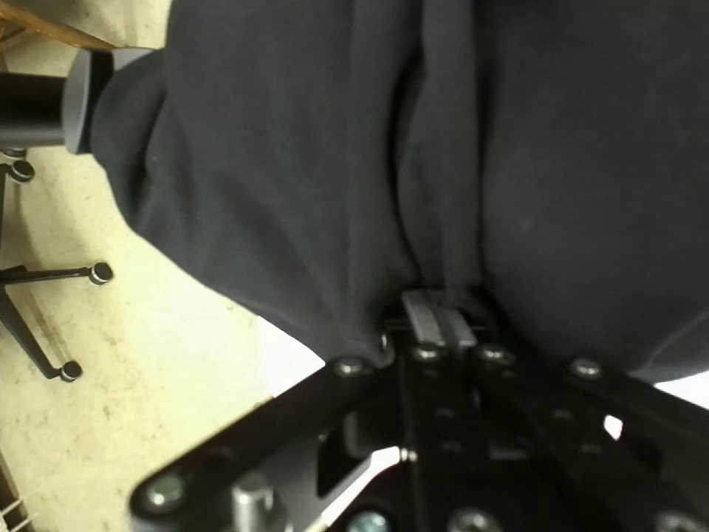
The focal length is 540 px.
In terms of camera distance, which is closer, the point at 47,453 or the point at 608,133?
the point at 608,133

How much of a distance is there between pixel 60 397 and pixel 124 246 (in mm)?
639

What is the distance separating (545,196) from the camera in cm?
13.3

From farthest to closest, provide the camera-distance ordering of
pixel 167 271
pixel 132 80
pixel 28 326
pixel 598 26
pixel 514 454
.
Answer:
1. pixel 28 326
2. pixel 167 271
3. pixel 132 80
4. pixel 598 26
5. pixel 514 454

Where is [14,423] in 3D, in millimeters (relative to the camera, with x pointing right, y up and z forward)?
(-1215, -564, 1876)

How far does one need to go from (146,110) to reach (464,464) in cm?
16.1

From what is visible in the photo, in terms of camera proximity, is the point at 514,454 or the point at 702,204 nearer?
the point at 514,454

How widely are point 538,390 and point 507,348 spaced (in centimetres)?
2.3

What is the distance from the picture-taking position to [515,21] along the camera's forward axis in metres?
0.130

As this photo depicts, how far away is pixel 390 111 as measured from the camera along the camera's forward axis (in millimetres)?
142

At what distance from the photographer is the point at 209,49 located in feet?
0.538

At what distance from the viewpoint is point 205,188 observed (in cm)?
18.2

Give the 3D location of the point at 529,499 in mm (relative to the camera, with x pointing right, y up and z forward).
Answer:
(28, -37, 88)

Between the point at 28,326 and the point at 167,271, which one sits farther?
the point at 28,326

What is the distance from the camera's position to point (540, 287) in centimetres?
14.1

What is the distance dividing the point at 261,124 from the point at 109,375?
1.683m

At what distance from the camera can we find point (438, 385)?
0.111 metres

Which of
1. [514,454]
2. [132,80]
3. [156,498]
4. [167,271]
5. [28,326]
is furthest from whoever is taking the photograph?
[28,326]

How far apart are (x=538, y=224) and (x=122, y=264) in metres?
1.540

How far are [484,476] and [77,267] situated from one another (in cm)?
171.0

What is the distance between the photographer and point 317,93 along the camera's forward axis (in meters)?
0.152

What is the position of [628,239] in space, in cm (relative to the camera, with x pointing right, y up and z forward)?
(6.4, 0.6, 13.2)

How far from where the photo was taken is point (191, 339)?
147.8 cm
